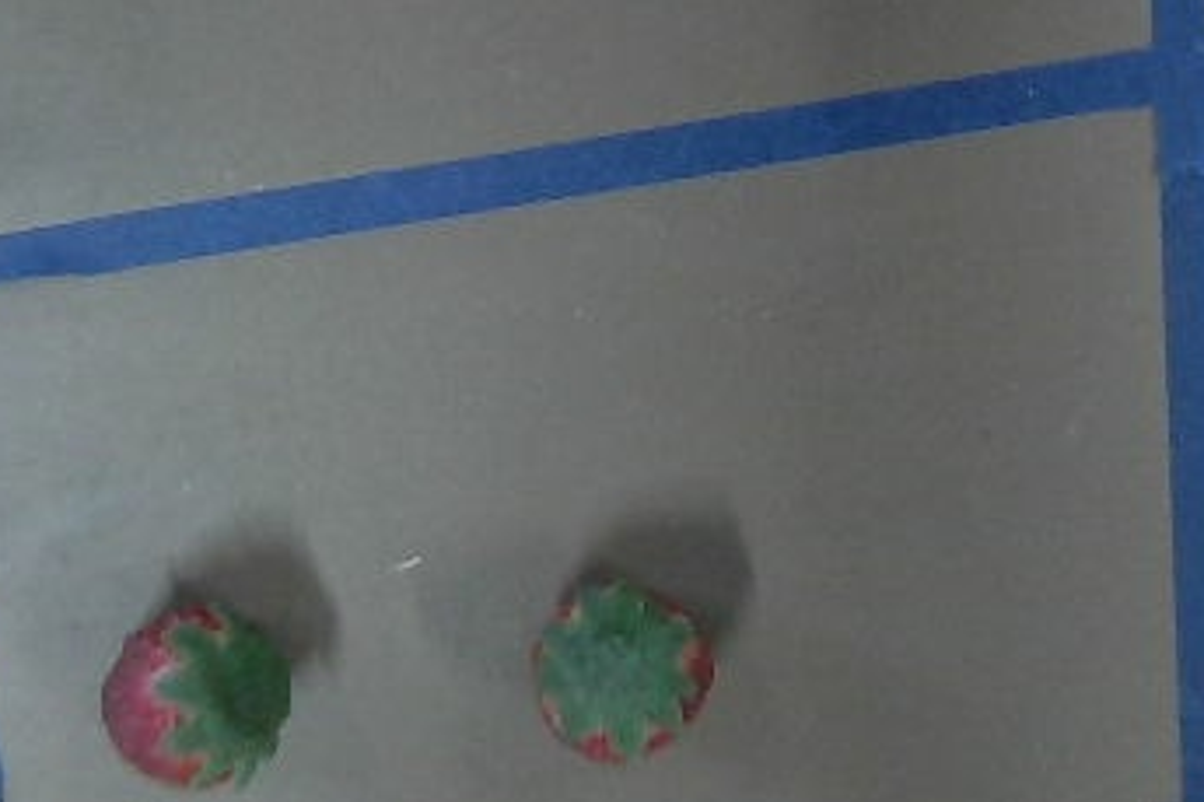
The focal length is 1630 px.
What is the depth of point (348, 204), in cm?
28.3
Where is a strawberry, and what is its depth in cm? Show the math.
Location: (201, 684)
Edges: (119, 653), (274, 742)
Apparent span = √((274 - 119)² + (742 - 653)²) = 179 px
Real span ≈ 3.1 cm
Distance = focal length × real span / apparent span = 1630 × 3.1 / 179 = 28.2 cm
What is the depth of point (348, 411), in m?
0.29
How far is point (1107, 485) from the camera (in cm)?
30.1
